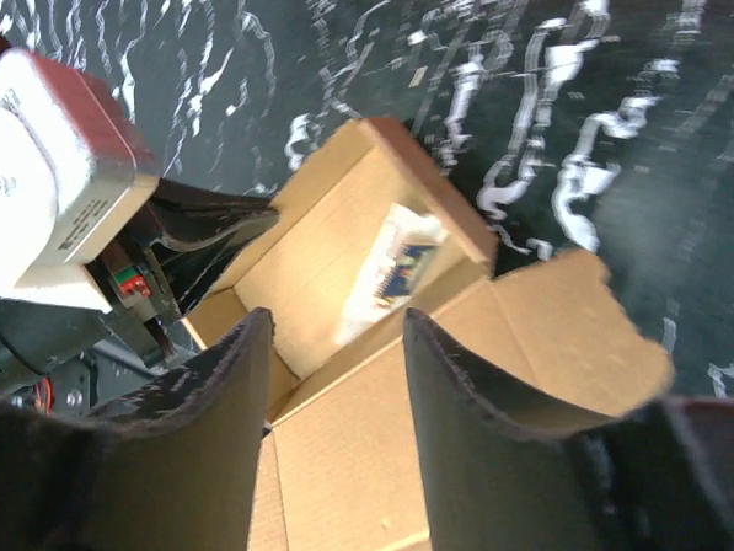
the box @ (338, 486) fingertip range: 14 cm
